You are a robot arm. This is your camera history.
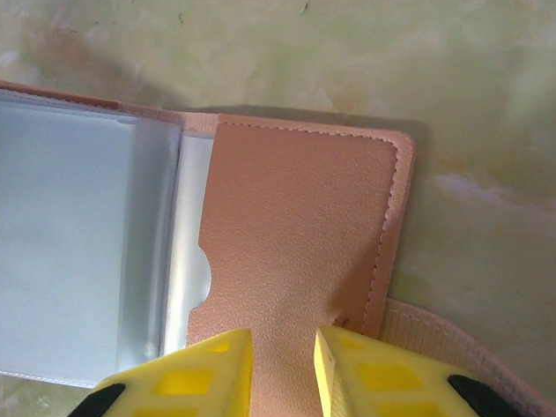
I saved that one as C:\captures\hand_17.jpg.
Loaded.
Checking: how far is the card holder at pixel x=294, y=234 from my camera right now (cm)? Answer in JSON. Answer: {"answer_cm": 9.5}
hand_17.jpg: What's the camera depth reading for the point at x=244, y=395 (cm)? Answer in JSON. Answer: {"answer_cm": 7.8}
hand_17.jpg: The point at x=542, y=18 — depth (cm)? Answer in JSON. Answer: {"answer_cm": 7.1}
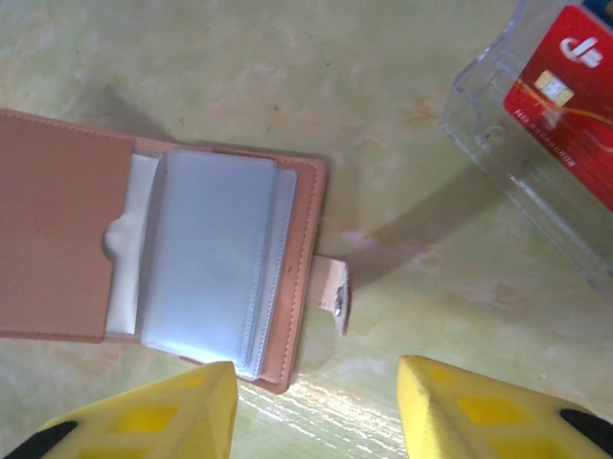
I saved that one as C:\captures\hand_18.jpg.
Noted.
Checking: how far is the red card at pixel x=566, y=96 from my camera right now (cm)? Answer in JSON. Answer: {"answer_cm": 10.7}
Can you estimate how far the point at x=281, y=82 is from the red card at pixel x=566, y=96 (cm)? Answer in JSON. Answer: {"answer_cm": 11.3}
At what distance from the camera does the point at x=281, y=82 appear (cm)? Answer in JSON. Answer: {"answer_cm": 17.2}
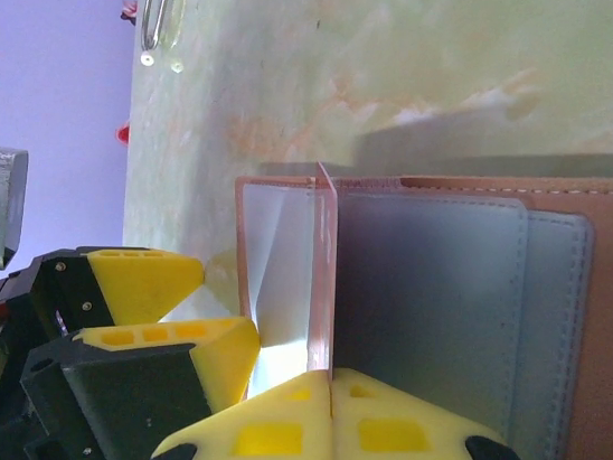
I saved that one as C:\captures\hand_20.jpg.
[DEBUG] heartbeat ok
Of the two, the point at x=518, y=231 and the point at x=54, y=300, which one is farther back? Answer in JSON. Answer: {"answer": "point at x=54, y=300"}
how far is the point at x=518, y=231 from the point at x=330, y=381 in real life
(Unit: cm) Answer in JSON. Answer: {"answer_cm": 4.5}
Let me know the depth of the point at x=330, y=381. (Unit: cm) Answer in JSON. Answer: {"answer_cm": 8.5}
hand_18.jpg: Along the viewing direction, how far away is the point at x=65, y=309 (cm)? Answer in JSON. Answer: {"answer_cm": 17.3}
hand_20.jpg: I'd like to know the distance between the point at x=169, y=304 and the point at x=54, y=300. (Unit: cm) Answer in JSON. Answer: {"answer_cm": 5.9}
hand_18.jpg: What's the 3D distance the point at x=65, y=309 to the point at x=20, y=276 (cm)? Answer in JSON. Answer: {"answer_cm": 2.4}
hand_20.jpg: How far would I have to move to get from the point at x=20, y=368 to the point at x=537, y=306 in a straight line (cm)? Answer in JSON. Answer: {"answer_cm": 18.4}
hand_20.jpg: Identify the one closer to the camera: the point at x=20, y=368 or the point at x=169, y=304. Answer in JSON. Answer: {"answer": "point at x=20, y=368"}
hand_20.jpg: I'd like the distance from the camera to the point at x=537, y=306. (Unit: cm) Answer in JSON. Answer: {"answer_cm": 7.6}
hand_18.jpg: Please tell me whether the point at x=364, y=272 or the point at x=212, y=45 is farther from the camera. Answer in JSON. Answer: {"answer": "point at x=212, y=45"}
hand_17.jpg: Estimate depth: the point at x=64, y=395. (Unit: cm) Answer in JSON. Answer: {"answer_cm": 16.7}
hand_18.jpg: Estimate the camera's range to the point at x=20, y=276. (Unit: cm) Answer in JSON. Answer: {"answer_cm": 16.2}
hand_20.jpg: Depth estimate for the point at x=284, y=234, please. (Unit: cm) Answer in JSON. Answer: {"answer_cm": 16.2}
